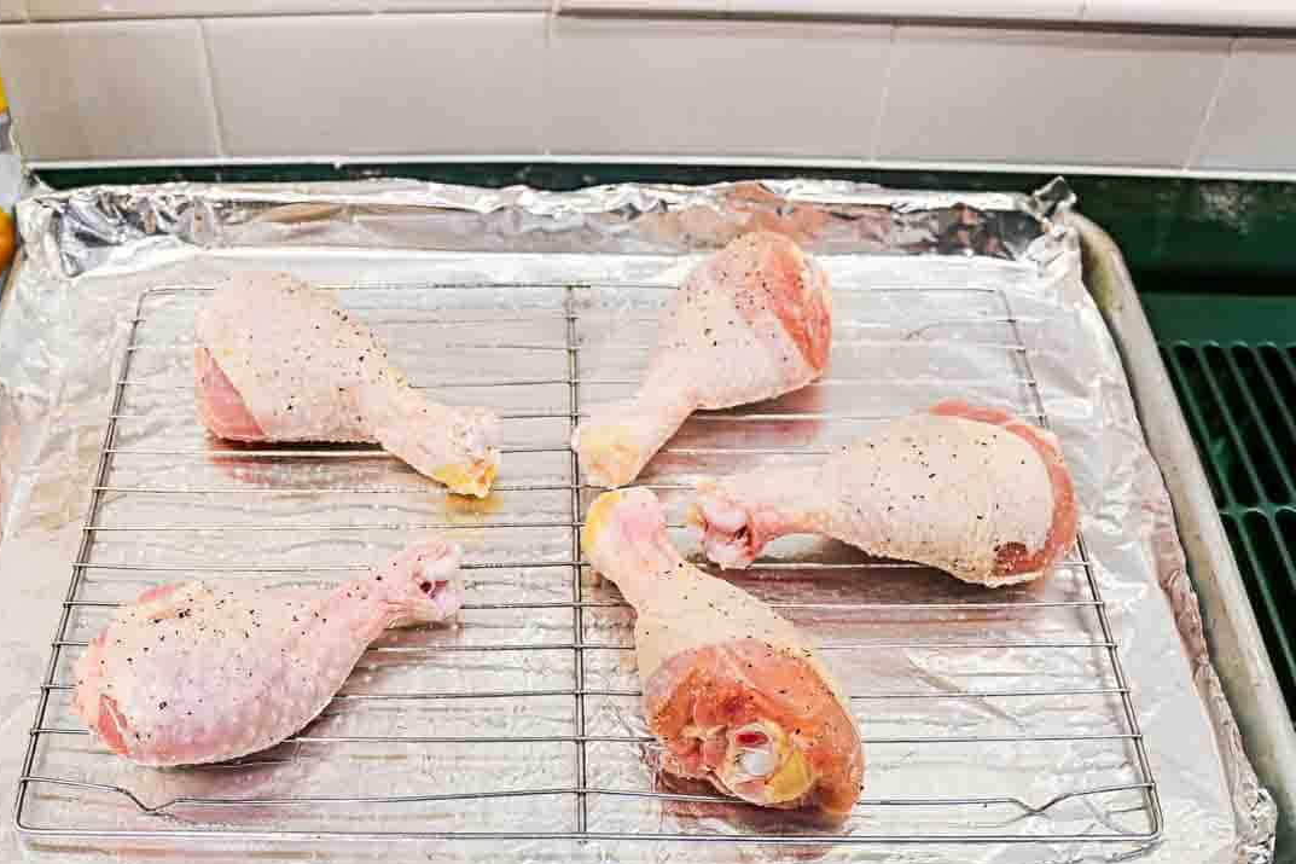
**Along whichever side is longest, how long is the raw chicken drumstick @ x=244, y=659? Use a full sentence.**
The physical length of the raw chicken drumstick @ x=244, y=659 comes to roughly 13.5 centimetres.

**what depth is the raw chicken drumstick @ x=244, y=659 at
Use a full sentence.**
The raw chicken drumstick @ x=244, y=659 has a depth from the camera of 68.1 centimetres.

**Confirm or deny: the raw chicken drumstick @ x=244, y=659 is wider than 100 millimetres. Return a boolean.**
false

